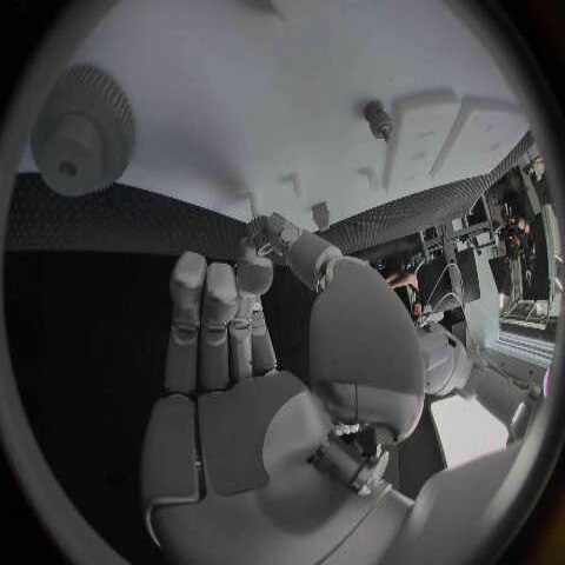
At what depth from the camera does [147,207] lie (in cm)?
10.4

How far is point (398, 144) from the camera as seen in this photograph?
0.082 metres

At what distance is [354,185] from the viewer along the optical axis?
0.484 feet

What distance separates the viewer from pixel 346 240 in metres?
0.396

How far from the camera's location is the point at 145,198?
0.307 ft

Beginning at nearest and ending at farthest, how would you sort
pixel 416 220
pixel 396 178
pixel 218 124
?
pixel 218 124 → pixel 396 178 → pixel 416 220

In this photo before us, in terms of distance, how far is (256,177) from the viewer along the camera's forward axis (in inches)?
4.48

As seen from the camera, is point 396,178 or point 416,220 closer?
point 396,178

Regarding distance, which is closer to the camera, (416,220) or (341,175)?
(341,175)

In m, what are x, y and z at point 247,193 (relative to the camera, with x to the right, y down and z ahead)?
(-0.027, -0.063, 0.131)

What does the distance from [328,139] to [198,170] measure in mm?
90

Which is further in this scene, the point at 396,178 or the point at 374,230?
the point at 374,230

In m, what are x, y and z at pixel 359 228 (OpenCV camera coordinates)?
(0.180, -0.094, 0.317)

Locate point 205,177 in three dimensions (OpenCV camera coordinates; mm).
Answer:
(-52, -61, 99)

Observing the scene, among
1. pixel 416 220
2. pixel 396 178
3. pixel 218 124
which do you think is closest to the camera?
pixel 218 124

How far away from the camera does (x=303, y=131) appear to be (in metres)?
0.081

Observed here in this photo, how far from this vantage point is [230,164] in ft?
0.311

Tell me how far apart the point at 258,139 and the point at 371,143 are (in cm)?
8.5

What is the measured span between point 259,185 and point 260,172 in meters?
0.014

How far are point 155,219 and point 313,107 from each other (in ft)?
0.504

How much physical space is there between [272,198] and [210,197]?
59 mm

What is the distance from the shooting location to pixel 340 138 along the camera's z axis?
0.088 metres
